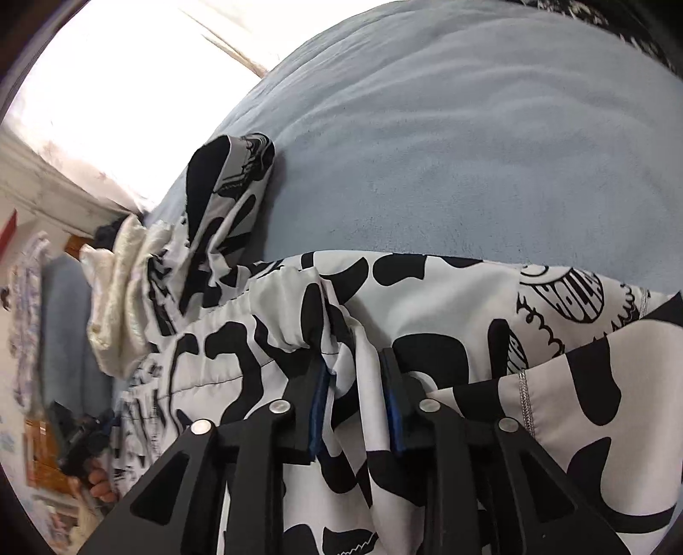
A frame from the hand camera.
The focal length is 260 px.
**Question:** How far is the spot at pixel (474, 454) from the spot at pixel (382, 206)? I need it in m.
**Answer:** roughly 0.142m

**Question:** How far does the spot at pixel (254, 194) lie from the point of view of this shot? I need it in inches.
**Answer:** 8.7in, roughly.

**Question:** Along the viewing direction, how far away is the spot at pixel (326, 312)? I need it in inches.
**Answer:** Maybe 4.5in.

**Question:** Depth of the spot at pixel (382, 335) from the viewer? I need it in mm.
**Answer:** Estimated at 116mm.

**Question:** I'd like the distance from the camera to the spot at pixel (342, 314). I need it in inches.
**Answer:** It's 4.5in away.

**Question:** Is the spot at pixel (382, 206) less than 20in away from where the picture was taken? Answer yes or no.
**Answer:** yes

